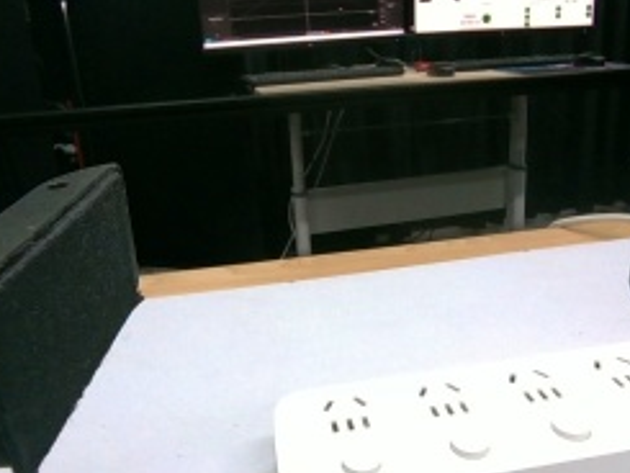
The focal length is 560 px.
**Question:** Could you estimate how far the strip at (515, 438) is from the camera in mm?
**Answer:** It's 212 millimeters away.

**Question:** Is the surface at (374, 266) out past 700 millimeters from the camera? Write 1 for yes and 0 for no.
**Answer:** 0

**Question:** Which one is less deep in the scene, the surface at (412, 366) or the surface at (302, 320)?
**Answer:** Should be the surface at (412, 366).

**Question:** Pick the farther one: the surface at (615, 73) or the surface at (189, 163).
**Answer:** The surface at (189, 163), it's more distant.

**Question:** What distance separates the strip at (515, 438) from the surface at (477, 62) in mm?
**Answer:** Straight line: 1627 millimeters.

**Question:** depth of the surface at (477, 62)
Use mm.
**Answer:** The surface at (477, 62) sits about 1661 millimeters away.

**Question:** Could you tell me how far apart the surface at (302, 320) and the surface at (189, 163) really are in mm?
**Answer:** ~1725 millimeters

